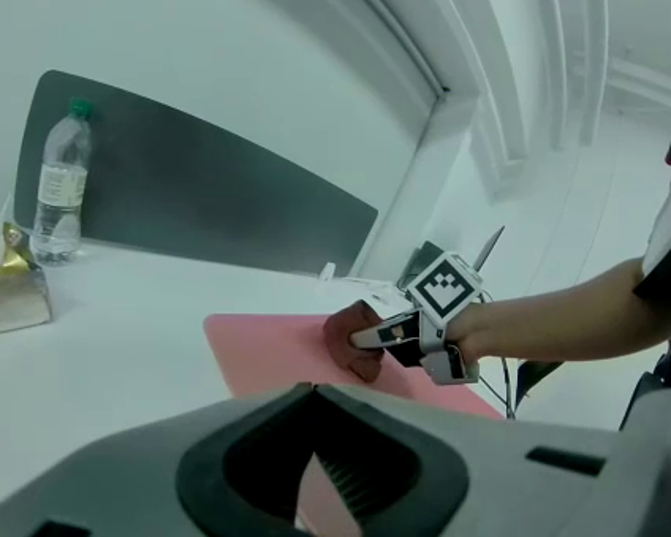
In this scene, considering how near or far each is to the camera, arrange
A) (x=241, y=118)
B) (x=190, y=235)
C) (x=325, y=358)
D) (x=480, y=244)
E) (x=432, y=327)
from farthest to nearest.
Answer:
(x=480, y=244)
(x=241, y=118)
(x=190, y=235)
(x=325, y=358)
(x=432, y=327)

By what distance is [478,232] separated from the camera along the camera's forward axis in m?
1.803

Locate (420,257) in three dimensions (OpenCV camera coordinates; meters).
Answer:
(0.393, -0.052, 1.083)

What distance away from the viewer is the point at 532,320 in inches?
8.92

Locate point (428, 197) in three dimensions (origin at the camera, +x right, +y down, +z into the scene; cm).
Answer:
(44.7, -34.2, 109.7)

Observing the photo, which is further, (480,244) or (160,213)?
(480,244)

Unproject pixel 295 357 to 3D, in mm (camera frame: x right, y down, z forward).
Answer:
(-54, 121, 310)

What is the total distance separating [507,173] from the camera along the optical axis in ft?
5.564

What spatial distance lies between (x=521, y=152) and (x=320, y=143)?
1.787m

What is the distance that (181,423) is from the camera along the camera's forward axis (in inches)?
2.43

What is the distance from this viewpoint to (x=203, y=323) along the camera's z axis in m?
0.278

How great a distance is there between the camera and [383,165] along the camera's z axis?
1.037 m

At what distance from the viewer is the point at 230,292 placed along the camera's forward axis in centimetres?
38.6

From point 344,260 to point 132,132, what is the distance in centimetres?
60.1

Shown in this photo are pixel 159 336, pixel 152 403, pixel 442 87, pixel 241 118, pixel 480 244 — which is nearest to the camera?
pixel 152 403

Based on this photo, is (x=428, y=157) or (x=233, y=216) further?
(x=428, y=157)

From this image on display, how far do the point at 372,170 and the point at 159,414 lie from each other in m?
1.066

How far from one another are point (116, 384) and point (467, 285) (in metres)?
0.370

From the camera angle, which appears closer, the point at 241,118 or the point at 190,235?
the point at 190,235

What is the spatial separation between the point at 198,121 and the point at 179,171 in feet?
0.290

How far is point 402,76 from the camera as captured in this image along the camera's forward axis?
880mm

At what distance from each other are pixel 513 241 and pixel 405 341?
1894 mm

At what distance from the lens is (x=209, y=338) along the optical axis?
261 mm
